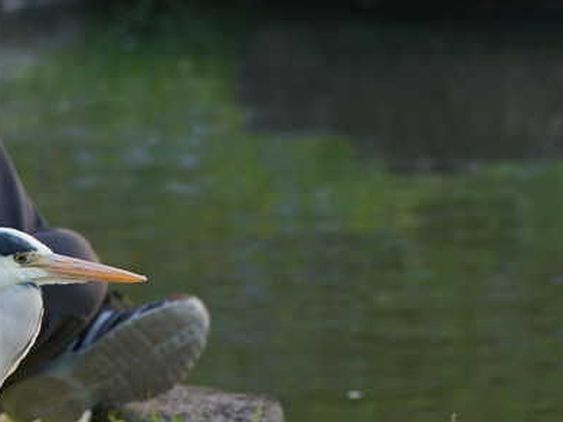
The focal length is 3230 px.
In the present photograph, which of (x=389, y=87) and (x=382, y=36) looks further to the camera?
(x=382, y=36)

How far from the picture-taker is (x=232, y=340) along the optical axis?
9.89m

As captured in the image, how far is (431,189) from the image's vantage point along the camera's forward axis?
45.2ft

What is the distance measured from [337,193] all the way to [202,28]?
9.86 metres

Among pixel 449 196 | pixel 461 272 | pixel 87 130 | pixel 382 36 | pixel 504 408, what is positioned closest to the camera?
pixel 504 408

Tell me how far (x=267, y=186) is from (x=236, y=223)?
126 cm

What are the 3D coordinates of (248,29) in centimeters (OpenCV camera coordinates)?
(-24, -130, 2317)

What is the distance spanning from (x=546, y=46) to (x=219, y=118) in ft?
15.7

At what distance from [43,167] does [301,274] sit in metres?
3.33

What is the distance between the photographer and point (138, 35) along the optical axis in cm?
2270

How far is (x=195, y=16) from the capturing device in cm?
2453

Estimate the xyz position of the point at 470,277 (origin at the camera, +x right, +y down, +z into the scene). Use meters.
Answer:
(0.65, 0.23, 11.10)

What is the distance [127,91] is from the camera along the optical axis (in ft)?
60.3

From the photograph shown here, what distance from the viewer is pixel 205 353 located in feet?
31.9

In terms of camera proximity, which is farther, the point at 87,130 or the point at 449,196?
the point at 87,130

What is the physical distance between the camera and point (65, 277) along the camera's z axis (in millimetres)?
5021

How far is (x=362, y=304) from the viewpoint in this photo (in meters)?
10.6

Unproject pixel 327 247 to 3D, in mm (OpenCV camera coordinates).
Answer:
(171, 134, 12029)

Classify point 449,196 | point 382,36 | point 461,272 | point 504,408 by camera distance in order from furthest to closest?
1. point 382,36
2. point 449,196
3. point 461,272
4. point 504,408

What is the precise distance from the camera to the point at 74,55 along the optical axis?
68.6 ft

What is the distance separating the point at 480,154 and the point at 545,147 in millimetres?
408

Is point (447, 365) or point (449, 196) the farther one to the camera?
point (449, 196)

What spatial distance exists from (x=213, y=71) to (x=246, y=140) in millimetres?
4119
